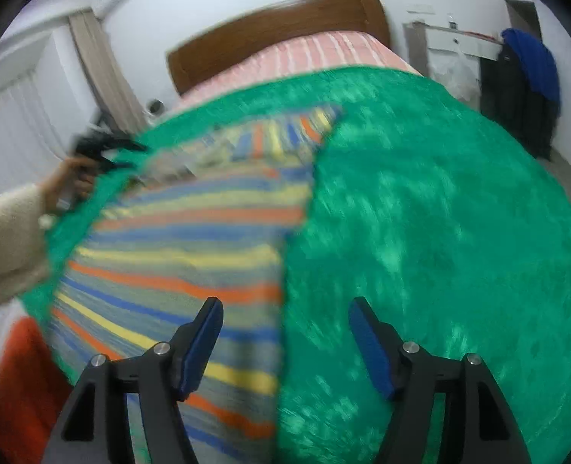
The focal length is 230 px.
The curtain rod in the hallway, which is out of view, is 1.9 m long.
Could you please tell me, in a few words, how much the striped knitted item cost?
I can't tell from the photo.

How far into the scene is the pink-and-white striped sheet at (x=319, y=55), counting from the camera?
1.097 m

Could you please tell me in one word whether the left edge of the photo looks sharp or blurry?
Blurry

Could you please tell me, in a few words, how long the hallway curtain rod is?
It is 1.9 m long.

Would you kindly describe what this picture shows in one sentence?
A striped knitted garment lies on a shiny green cover, with two dark gripper fingers in the foreground and a pink-and-white striped fabric at the far end.

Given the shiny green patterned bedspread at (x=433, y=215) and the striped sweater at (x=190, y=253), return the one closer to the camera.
the shiny green patterned bedspread

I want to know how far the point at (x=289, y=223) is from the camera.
0.191 m

